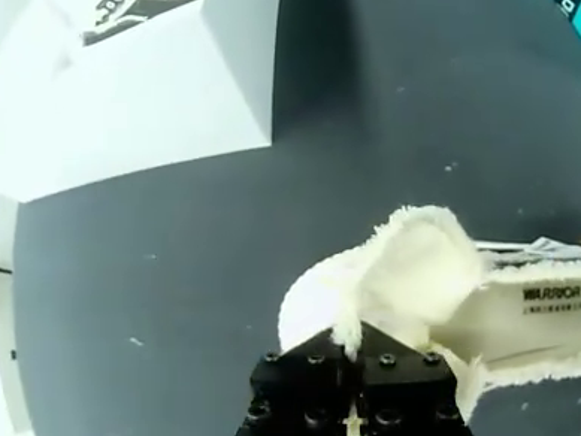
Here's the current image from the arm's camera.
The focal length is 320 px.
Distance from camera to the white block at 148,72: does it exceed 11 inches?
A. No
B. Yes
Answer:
A. No
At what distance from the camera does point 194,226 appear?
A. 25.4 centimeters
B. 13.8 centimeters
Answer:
A. 25.4 centimeters
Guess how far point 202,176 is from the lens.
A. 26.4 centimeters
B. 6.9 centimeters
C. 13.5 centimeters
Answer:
A. 26.4 centimeters
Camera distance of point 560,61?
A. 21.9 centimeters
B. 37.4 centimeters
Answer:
A. 21.9 centimeters
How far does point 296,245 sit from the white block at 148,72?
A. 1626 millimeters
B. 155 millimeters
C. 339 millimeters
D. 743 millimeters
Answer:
B. 155 millimeters
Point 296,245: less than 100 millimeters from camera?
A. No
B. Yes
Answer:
A. No
